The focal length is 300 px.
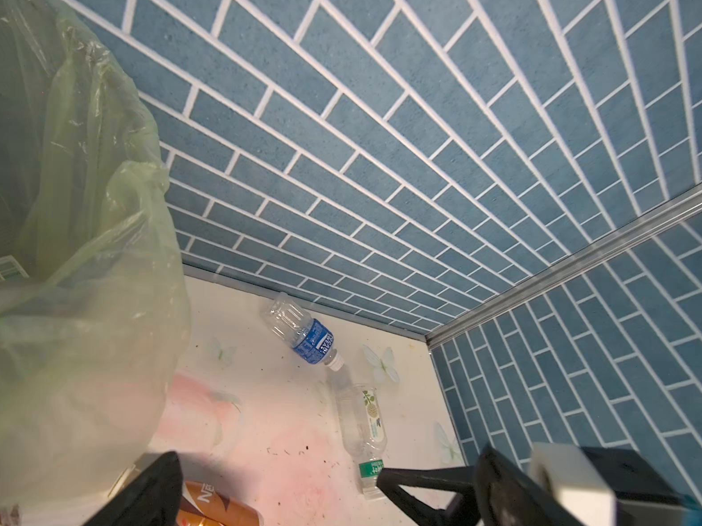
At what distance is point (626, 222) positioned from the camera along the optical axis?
65.5cm

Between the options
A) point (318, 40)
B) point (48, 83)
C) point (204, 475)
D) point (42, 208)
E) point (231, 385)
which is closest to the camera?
point (48, 83)

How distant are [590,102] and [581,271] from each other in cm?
41.1

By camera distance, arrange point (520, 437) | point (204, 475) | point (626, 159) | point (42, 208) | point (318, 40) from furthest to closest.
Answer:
point (520, 437)
point (626, 159)
point (204, 475)
point (318, 40)
point (42, 208)

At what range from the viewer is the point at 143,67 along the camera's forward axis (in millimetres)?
287

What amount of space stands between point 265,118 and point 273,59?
5.7cm

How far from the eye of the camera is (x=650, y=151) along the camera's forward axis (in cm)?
51.1

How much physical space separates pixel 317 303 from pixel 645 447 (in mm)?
648

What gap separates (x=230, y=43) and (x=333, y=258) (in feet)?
1.110

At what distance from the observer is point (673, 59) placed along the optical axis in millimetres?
400

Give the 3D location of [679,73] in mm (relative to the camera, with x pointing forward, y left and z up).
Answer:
(417, -392, 210)

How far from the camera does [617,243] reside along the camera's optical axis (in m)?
0.669

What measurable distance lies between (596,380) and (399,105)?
64.7cm

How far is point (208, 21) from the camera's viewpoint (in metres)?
0.275

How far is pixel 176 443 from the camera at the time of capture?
1.084 feet

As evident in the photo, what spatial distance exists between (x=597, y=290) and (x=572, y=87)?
1.499ft

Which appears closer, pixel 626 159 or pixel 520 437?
pixel 626 159

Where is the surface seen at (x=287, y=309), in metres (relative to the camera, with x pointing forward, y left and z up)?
(0.538, 0.119, -0.083)

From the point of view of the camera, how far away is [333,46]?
0.311 meters

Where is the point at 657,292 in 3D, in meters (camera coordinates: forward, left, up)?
(0.617, -0.579, -0.055)

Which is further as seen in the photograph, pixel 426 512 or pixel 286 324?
pixel 286 324

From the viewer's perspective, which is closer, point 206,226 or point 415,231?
point 206,226

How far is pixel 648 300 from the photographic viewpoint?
62.2 centimetres
